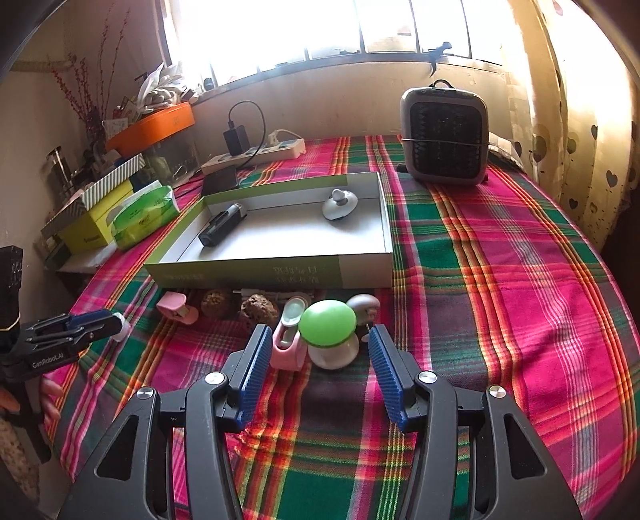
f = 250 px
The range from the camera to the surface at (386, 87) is 462 millimetres.
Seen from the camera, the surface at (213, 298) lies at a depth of 180 millimetres.
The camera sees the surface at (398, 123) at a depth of 519 millimetres.
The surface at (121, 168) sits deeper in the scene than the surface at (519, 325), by 251 millimetres.
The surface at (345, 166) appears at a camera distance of 387 millimetres.
